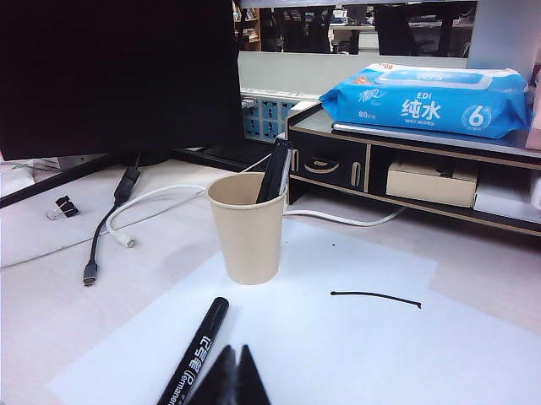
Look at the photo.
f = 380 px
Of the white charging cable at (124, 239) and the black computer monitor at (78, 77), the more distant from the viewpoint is the black computer monitor.
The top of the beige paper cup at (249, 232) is 0.091 meters above the work surface.
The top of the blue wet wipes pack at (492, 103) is 0.165 meters above the work surface.
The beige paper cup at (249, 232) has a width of 0.062 meters.
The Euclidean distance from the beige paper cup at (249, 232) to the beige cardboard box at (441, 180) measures 0.216 meters.
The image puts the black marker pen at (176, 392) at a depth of 0.258 meters.
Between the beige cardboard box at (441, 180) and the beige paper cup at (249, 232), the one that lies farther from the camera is the beige cardboard box.
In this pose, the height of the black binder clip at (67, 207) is 0.018 meters.
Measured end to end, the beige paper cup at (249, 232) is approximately 0.110 meters.
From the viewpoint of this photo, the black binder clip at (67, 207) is 0.507 meters away.
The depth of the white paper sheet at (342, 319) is 0.332 meters.
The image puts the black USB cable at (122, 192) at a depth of 0.547 meters.
